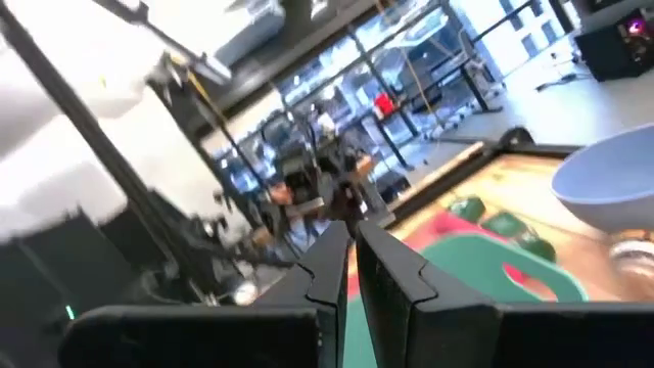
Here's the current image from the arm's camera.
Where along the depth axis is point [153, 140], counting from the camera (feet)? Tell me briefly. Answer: About 10.9 ft.
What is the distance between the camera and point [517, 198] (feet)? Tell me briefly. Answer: Depth: 1.8 ft.
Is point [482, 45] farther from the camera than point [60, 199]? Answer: yes
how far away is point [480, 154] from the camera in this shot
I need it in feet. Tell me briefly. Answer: Maybe 2.6 ft.
